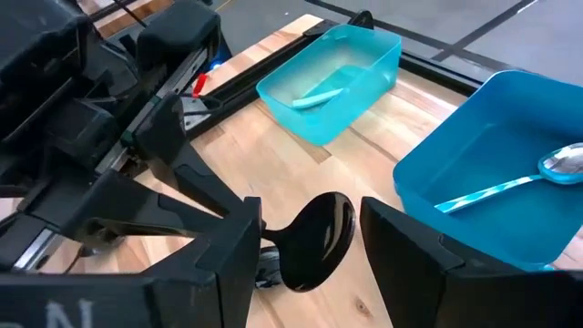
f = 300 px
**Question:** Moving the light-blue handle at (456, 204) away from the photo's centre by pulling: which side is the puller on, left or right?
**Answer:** right

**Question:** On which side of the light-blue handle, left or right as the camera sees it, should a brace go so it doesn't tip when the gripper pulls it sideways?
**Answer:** left

